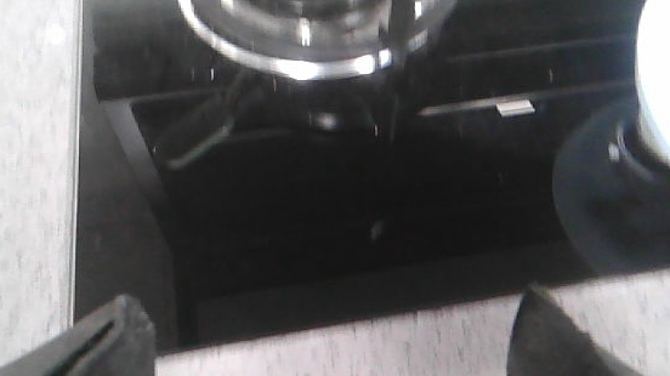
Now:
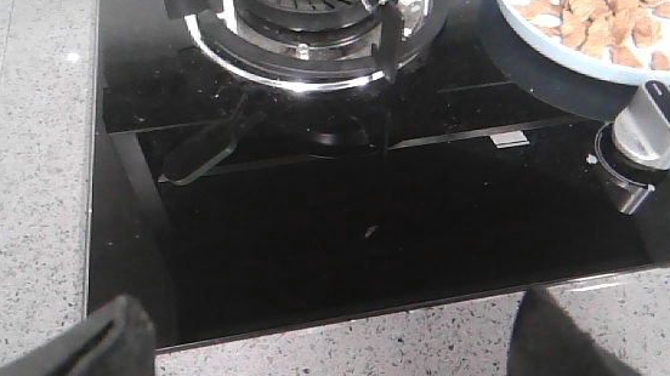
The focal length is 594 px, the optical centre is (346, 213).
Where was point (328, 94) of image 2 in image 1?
[330, 73]
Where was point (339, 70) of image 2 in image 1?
[343, 49]
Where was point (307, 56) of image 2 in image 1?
[309, 32]
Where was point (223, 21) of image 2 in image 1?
out of view
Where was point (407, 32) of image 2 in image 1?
[417, 8]
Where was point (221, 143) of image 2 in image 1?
[216, 128]
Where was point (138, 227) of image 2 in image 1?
[129, 219]
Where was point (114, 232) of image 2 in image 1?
[103, 224]
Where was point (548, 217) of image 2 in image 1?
[563, 211]
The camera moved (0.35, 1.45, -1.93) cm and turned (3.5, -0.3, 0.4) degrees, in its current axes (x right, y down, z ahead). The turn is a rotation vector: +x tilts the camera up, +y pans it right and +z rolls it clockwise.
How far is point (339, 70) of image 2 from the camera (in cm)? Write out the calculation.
Same point in image 1: (343, 49)
Lens distortion: small
With the camera's turn undone = (343, 49) rotated by (-3.5, 0.3, -0.4) degrees = (345, 87)
Parallax in y = 87 - 70 = 17 px
Pixels from centre = 87 - 213 = -126 px
Depth = (focal length * move down - pixels from centre * move ahead) / parallax = (594 * 1.45 - (-126) * (-1.93)) / 17 = (861.3 - 243.18) / 17 = 618.12 / 17 = 36.4 cm
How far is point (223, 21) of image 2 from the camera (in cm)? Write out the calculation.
Same point in image 1: out of view, so can't triangulate
Depth: about 39.4 cm
